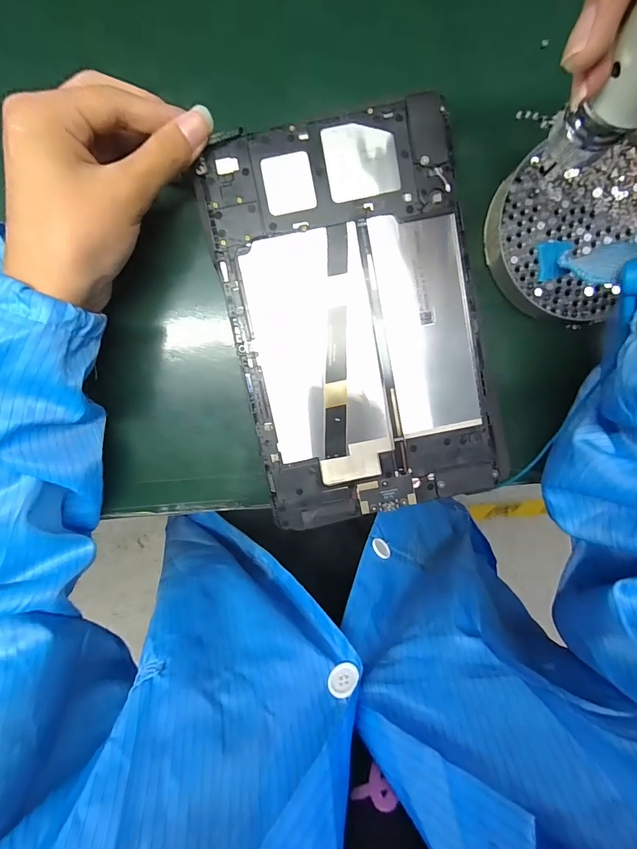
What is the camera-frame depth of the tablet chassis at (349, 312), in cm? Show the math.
Edges: (313, 121), (398, 508)
True span across the line of sight ≈ 24.6 cm
Span in the image = √((398 − 313)² + (508 − 121)²) = 396 px
Focal length ≈ 390 px
Depth = focal length × true span ÷ span in the image = 390 × 24.6 ÷ 396 = 24.2 cm
